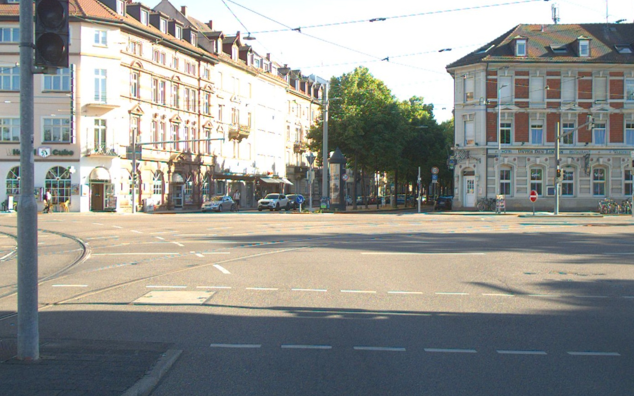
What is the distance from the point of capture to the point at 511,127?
189ft

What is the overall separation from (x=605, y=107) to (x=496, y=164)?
9592 mm

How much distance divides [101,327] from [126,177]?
178ft

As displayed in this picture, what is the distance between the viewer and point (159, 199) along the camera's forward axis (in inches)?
2621

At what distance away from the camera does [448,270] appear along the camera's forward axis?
13461mm

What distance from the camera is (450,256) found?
16.2 m

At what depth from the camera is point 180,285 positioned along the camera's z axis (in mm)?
10819

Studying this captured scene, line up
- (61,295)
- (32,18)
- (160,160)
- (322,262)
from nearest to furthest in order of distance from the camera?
(32,18) < (61,295) < (322,262) < (160,160)

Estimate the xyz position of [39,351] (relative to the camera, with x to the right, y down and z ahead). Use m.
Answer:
(-2.31, 1.22, 6.20)

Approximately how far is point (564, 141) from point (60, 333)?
5711cm

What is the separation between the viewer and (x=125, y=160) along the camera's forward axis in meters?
60.1

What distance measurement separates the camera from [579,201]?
57432 millimetres

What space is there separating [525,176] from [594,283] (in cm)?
4721

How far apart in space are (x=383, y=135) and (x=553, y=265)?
179ft

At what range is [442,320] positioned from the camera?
8.55 m

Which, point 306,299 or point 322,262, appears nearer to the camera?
point 306,299

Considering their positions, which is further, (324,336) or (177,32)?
(177,32)

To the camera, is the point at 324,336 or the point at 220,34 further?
the point at 220,34

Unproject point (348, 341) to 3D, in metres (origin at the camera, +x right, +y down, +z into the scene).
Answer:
(0.31, 1.34, 7.24)

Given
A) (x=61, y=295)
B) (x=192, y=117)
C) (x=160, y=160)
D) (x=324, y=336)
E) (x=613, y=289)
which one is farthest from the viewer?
(x=192, y=117)

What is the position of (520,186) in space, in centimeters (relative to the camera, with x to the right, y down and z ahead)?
(1602, -89, 5758)

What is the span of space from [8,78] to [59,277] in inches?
2006

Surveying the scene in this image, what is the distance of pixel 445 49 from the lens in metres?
22.5
